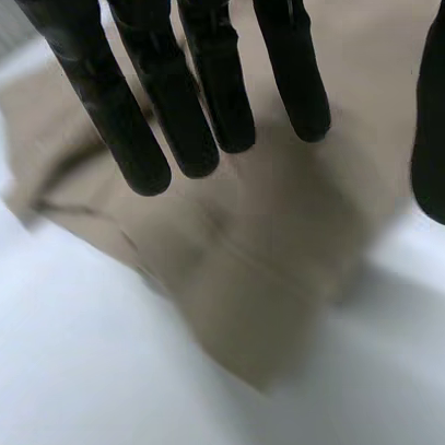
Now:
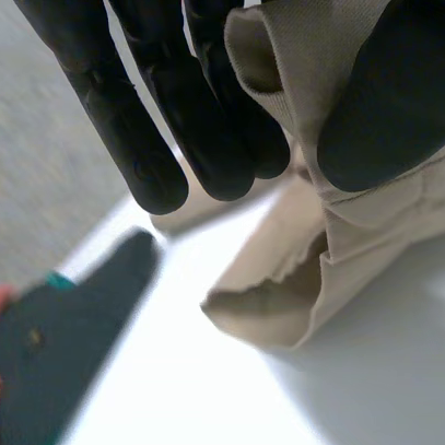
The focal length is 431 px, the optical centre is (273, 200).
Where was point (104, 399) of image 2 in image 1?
out of view
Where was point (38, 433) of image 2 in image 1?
out of view
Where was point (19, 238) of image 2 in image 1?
out of view
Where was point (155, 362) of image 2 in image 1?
out of view
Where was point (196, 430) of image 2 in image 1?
out of view
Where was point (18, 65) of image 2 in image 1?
out of view
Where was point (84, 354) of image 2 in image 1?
out of view
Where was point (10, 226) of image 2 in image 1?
out of view
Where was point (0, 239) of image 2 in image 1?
out of view
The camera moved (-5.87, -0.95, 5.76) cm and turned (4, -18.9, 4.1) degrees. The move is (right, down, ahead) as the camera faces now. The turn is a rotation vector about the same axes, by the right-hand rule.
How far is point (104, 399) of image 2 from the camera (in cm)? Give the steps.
In image 1: out of view, so can't triangulate
Estimated depth ≈ 30.9 cm
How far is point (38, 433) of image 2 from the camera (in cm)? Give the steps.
In image 1: out of view, so can't triangulate
Estimated depth ≈ 30.1 cm
